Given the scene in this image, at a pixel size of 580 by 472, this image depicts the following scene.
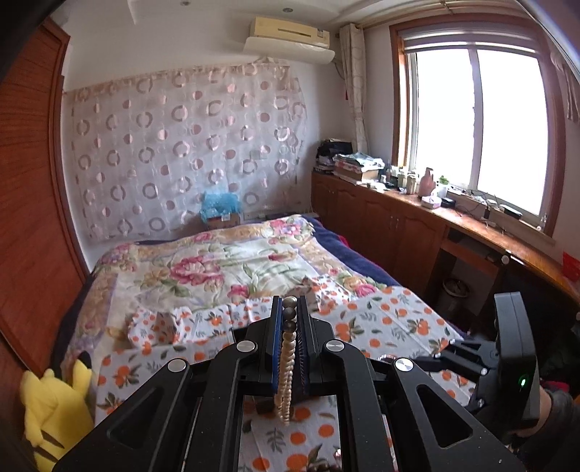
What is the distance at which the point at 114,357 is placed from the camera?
28.0 cm

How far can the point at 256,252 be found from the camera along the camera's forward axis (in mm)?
1214

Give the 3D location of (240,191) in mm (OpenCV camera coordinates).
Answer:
(-464, -530, 2050)

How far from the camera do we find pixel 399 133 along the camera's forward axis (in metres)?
1.608

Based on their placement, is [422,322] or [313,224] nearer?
[422,322]

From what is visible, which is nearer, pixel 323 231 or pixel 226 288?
pixel 226 288

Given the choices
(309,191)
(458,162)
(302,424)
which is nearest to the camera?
(302,424)

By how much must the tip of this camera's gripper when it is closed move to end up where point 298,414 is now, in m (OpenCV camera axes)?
(0.012, 0.197, 0.115)

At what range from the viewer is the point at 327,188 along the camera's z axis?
211.1cm

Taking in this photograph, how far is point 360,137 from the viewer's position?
1.895 m

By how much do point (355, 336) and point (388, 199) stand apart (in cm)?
133.8

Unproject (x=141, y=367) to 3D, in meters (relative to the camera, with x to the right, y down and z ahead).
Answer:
(-0.254, 0.207, 0.279)

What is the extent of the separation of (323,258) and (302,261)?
4.69 inches

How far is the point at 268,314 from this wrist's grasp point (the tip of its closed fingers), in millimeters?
682

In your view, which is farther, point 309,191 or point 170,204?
point 309,191

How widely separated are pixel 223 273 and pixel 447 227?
1.275 meters

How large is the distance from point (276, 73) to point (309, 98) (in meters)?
0.426

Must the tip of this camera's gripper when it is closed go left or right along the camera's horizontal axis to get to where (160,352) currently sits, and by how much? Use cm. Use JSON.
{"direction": "left", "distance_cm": 22.7}

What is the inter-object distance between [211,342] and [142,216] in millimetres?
1857

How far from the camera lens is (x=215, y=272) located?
3.399 ft

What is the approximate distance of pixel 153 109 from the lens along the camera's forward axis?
4.431 feet

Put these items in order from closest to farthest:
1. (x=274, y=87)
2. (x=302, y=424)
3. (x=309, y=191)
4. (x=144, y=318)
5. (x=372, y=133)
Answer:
(x=302, y=424)
(x=144, y=318)
(x=274, y=87)
(x=372, y=133)
(x=309, y=191)

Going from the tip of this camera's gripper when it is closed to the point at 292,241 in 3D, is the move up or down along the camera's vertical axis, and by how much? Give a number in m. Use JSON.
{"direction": "up", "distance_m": 0.070}

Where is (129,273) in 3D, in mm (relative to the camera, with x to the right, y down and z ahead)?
(-843, 141, 955)

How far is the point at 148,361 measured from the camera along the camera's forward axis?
11.54 inches

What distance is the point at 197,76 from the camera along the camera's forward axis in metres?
1.375

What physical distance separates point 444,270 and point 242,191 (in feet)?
6.121
